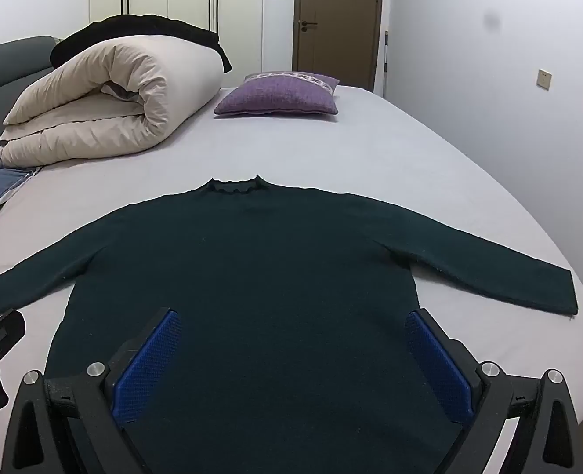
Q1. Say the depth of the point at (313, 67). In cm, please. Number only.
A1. 243.2

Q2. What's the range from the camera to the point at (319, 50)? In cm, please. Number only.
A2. 231.3

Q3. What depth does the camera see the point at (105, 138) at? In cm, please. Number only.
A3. 72.0

